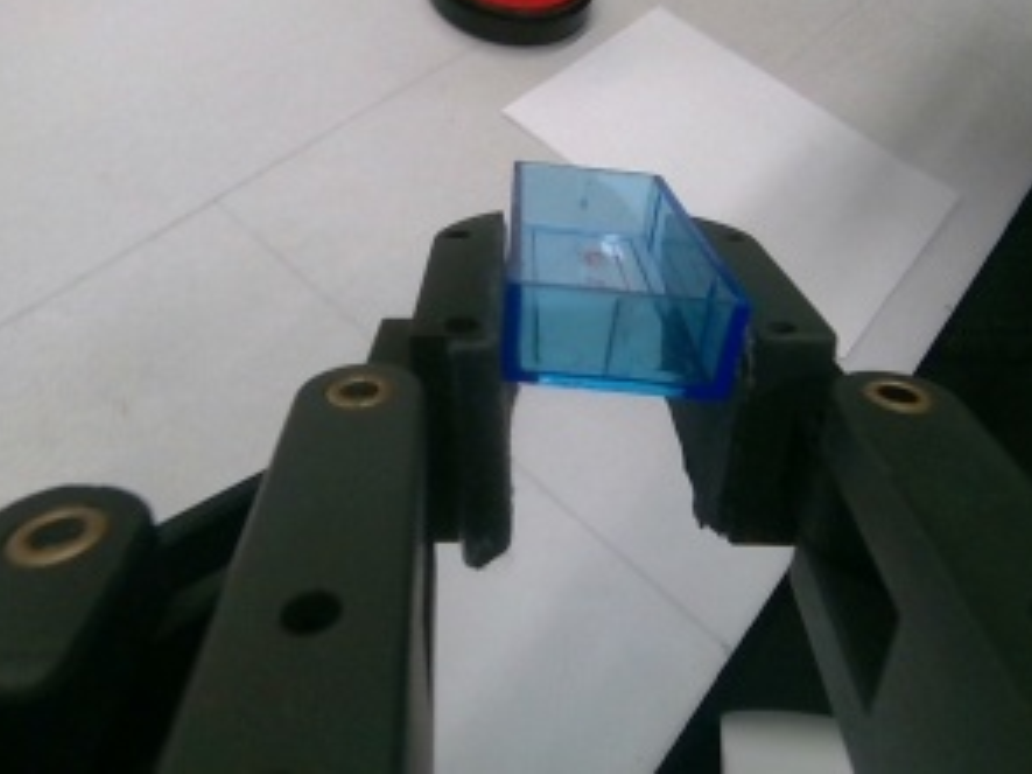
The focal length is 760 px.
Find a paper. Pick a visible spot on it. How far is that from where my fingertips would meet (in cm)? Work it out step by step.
Where the fingertips would meet: at (569, 321), depth ≈ 10.8 cm
Paper: at (662, 106), depth ≈ 29.6 cm
Forward = object depth − fingertip depth = 29.6 − 10.8 = 18.8 cm
Right of the fingertips ≈ 4.5 cm
Down from the fingertips ≈ -9.2 cm
Distance = √(forward² + right² + down²) = √(18.8² + 4.5² + (-9.2)²) = 21.4 cm
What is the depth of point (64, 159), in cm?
23.7
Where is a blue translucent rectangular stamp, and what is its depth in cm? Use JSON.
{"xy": [641, 309], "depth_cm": 8.6}
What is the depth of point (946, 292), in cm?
26.8
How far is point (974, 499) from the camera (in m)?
0.062
